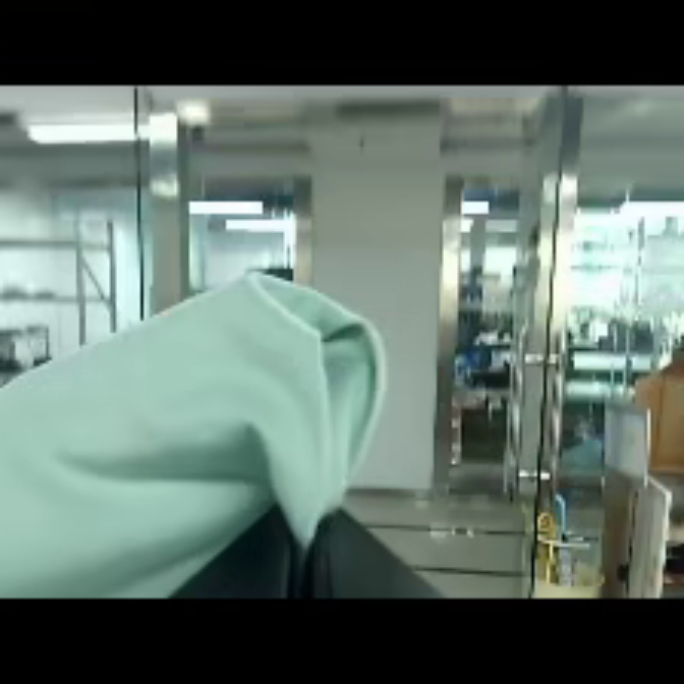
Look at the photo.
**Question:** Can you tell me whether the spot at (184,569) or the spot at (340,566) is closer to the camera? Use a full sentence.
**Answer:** Out of the spot at (184,569) and the spot at (340,566), closest to the camera is the spot at (340,566).

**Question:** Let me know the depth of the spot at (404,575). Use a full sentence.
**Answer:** From the lens, the spot at (404,575) is about 15 centimetres away.

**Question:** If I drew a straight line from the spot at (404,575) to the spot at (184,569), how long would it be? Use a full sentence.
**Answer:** A string stretched from the spot at (404,575) to the spot at (184,569) would measure 12 centimetres.

